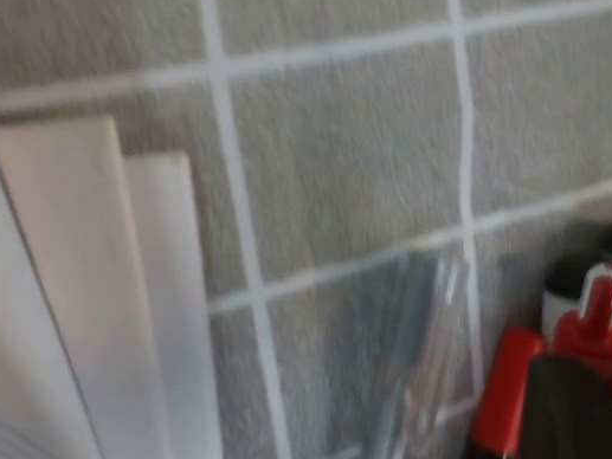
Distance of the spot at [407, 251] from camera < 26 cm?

yes

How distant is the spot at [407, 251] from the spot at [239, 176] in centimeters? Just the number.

3.8

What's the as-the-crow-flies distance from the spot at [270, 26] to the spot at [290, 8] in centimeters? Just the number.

0.5

